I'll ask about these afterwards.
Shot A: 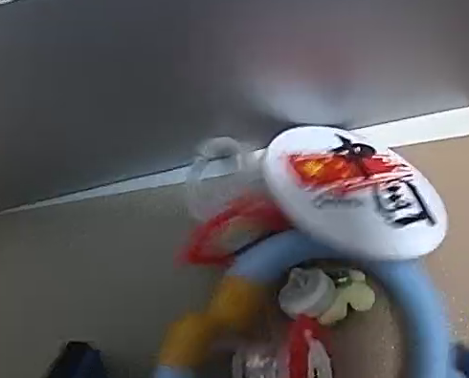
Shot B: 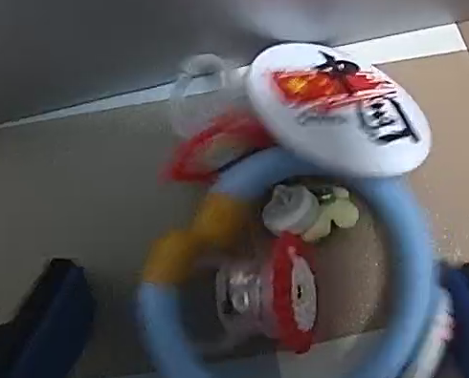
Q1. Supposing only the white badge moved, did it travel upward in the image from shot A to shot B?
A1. Yes.

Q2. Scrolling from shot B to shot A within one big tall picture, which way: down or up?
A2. Up.

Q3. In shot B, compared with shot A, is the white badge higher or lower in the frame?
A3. Higher.

